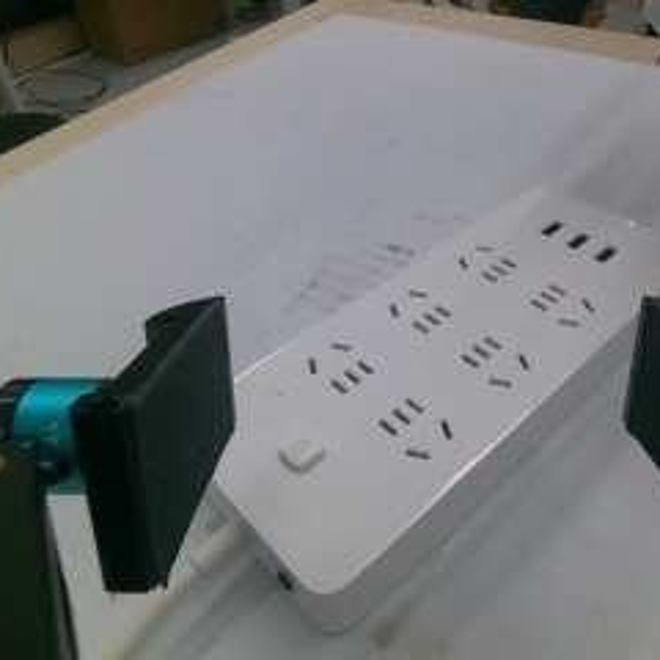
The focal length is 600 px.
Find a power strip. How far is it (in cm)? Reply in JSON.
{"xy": [400, 408], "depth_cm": 20.6}
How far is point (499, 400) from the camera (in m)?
0.207
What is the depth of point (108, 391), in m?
0.074
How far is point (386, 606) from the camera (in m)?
0.188
